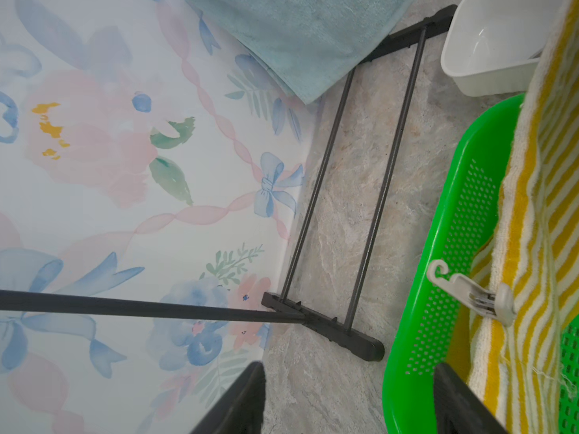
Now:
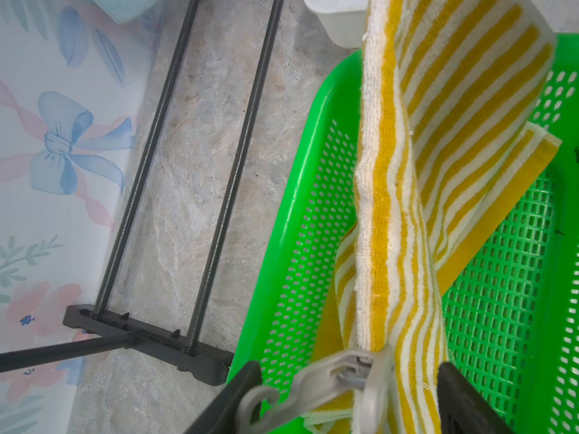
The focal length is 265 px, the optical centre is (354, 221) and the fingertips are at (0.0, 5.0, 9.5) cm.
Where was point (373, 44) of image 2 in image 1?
[527, 108]
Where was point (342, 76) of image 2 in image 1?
[484, 124]
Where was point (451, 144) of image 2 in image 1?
out of view
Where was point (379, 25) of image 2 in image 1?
[533, 98]
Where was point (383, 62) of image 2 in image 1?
[532, 118]
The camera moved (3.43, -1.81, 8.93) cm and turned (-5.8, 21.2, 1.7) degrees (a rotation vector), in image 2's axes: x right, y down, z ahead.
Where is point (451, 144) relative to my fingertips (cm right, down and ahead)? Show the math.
Same point in image 1: out of view, so can't triangulate
Depth ≈ 18.1 cm
Right of the camera ≈ 6.7 cm
Down from the camera ≈ -4.9 cm
From the fingertips = (right, down, depth) − fingertips = (6.7, -4.9, 18.1) − (0.0, 5.0, 9.5) = (6.7, -9.9, 8.6) cm
Between the fingers? no
